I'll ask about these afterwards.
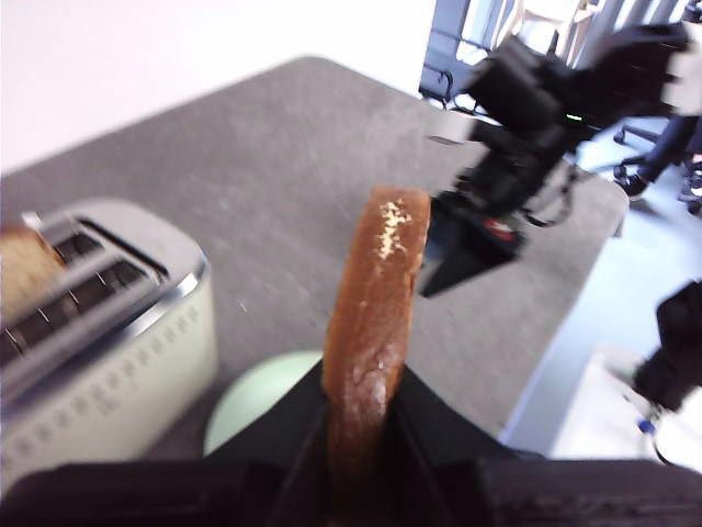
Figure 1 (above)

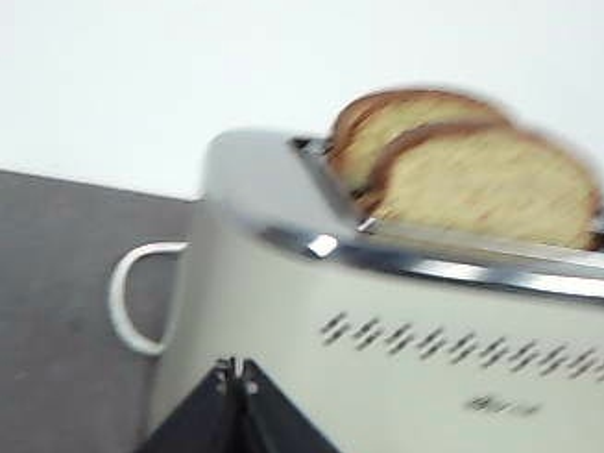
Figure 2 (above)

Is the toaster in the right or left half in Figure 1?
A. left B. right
A

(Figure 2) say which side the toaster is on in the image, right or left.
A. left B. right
B

